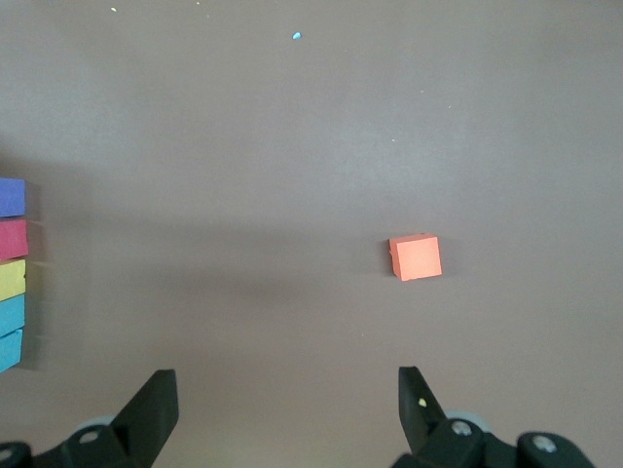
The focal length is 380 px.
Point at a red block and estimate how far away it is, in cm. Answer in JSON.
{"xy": [14, 244], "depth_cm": 60.7}
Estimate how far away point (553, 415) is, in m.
0.65
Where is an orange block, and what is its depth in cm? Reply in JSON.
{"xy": [416, 258], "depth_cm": 56.4}
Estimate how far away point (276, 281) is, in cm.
63.4
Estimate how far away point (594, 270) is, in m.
0.62
